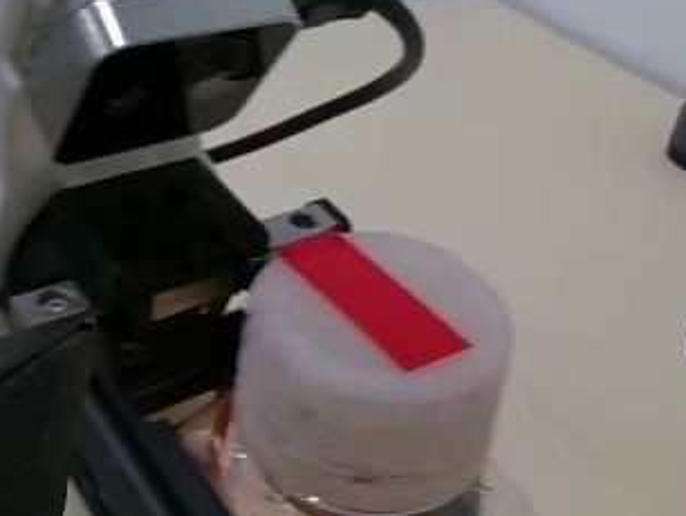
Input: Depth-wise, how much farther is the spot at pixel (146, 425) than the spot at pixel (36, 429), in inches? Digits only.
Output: 2.9
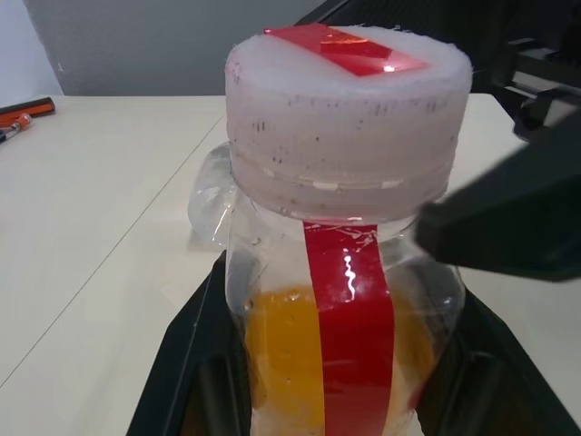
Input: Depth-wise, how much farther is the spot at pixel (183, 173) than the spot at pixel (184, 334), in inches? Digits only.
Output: 13.2
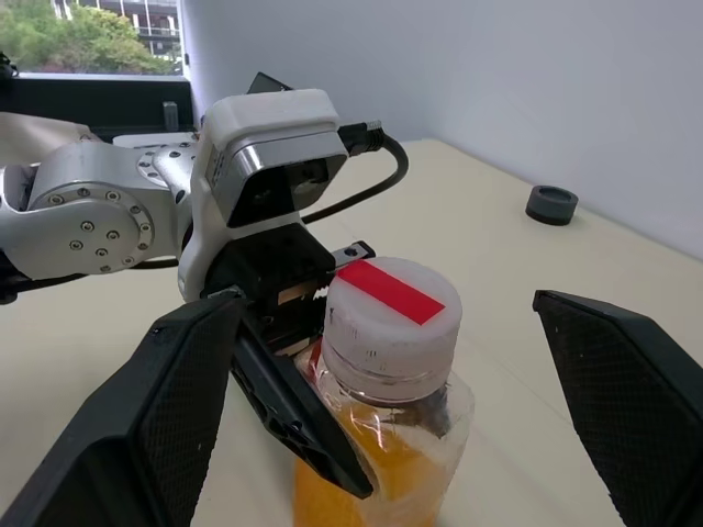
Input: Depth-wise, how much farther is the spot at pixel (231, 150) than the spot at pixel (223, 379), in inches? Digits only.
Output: 1.7
